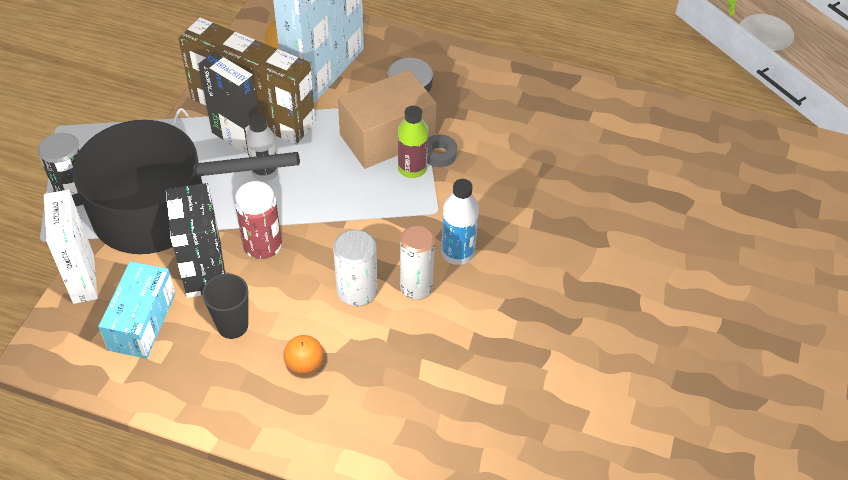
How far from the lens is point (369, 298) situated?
66.81 inches

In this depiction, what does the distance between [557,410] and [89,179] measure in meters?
0.86

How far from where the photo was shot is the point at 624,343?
1673mm

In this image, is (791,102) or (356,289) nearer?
(356,289)

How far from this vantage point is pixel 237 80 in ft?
5.80

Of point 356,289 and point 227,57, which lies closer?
point 356,289

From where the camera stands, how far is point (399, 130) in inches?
70.98

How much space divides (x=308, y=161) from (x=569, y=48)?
146.7cm

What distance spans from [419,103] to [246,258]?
402 mm

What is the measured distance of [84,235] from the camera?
5.550 ft

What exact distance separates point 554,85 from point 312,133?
47.1cm

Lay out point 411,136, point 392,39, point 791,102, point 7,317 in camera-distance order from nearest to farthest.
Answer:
1. point 411,136
2. point 392,39
3. point 7,317
4. point 791,102

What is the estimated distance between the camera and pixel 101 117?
2.93 metres

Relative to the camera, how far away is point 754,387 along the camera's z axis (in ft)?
5.34

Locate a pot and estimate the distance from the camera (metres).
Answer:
(142, 180), 1.850 metres

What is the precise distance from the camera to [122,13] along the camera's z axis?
10.484ft

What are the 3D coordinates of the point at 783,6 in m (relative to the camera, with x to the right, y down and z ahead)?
(1.096, -0.712, 3.239)

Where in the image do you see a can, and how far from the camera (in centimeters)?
(60, 162), 172.2 centimeters

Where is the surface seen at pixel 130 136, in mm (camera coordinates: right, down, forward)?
(-499, -176, 1806)
